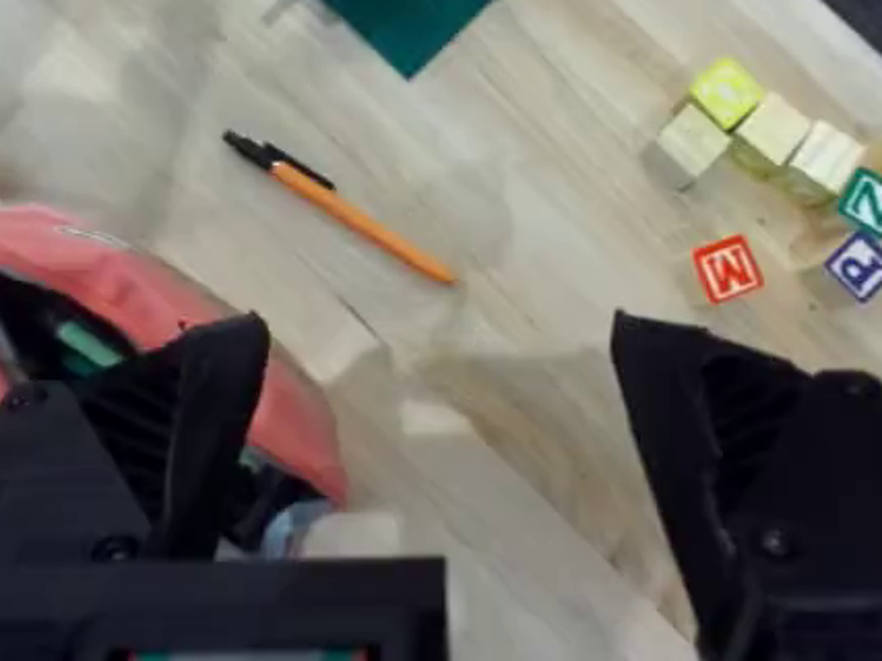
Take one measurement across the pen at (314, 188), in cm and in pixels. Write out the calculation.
True size ≈ 14.6 cm
Edges: (228, 132), (454, 280)
Apparent size = √((454 − 228)² + (280 − 132)²) = 270 px
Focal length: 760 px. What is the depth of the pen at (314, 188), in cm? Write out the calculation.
Depth = focal length × true size / apparent size = 760 × 14.6 / 270 = 41.1 cm
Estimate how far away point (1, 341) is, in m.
0.316
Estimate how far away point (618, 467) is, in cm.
40.0
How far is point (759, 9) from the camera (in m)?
0.435
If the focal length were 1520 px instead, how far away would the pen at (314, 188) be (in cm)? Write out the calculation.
Depth = focal length × true size / apparent size = 1520 × 14.6 / 270 = 82.2 cm
